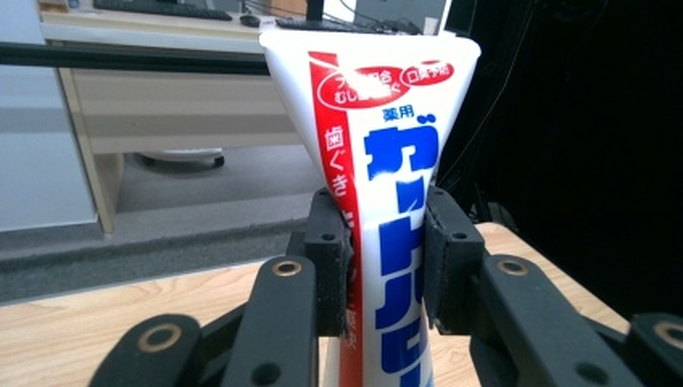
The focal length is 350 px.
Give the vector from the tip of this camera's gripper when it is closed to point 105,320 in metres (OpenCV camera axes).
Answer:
(-0.232, 0.112, 0.214)

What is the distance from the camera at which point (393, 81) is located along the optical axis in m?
0.083

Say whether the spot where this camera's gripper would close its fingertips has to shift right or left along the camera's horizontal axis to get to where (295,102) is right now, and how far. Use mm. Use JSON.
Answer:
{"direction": "left", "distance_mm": 21}

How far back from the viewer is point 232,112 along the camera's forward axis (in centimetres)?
130.8

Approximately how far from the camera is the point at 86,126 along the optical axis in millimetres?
1136

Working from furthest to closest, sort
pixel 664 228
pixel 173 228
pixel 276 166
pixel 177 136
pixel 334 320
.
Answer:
pixel 276 166
pixel 173 228
pixel 177 136
pixel 664 228
pixel 334 320

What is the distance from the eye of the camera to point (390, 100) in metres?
0.083

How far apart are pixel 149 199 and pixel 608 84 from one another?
1.806 meters

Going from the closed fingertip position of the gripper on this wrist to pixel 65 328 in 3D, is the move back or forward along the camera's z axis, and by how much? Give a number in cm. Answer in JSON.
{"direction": "forward", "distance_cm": 20.1}

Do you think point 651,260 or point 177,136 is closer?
point 651,260

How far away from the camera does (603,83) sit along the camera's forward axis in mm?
1067

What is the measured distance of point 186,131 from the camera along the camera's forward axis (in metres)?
1.277

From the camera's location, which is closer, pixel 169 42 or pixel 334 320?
pixel 334 320

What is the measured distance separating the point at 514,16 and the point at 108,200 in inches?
63.33

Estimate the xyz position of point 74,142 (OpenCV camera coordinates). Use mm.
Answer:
(-868, -166, 1127)

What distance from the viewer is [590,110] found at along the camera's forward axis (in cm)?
111.0

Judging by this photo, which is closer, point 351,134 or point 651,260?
point 351,134

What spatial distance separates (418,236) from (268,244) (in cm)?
138.6

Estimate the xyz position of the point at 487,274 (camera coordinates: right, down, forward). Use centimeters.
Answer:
(2.9, 1.6, 6.9)

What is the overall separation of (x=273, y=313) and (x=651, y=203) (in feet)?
4.256

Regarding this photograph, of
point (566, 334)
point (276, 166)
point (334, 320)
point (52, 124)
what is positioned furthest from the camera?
point (276, 166)

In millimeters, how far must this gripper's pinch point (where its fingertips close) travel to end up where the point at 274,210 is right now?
1564

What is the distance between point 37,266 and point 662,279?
1.947 metres

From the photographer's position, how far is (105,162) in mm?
1369

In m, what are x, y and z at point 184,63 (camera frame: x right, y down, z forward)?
(-0.391, -0.323, 0.865)

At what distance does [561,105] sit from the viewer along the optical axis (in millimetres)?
1200

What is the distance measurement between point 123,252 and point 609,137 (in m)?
1.683
